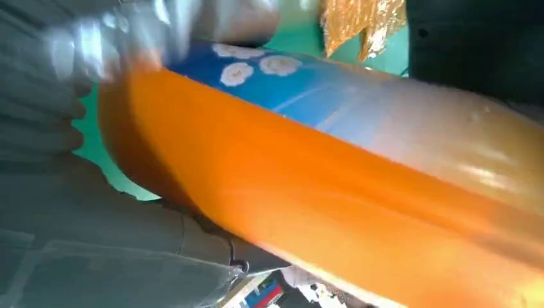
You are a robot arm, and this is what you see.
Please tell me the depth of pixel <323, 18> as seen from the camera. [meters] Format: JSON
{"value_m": 0.436}
